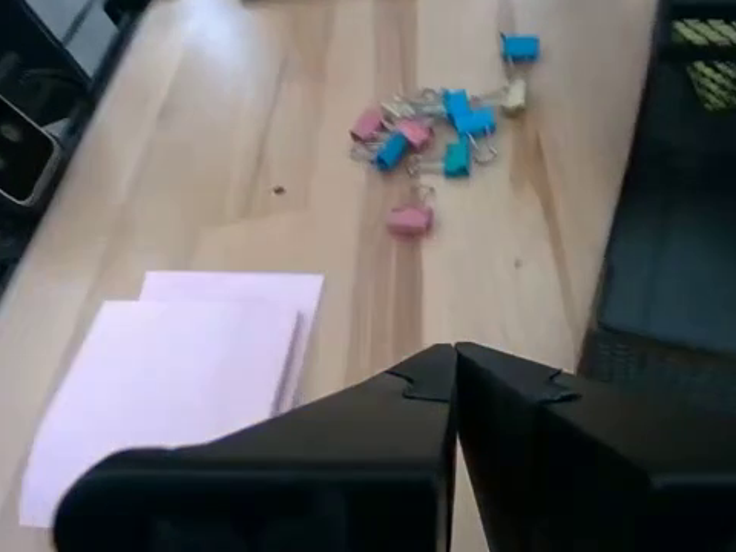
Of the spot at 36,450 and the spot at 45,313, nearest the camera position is the spot at 36,450.
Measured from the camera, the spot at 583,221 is 0.164 metres away.
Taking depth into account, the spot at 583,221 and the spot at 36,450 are 0.205 metres apart.
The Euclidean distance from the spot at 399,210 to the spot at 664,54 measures 0.126 metres.
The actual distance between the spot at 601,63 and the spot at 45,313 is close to 0.255 metres.
